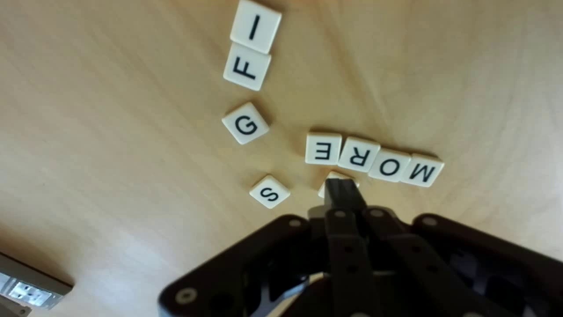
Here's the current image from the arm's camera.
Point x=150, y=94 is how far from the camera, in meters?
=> 0.167 meters.
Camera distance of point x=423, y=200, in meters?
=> 0.199 meters.
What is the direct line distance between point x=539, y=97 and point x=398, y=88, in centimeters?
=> 6.8 centimeters.
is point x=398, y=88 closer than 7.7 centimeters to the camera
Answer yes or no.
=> No.
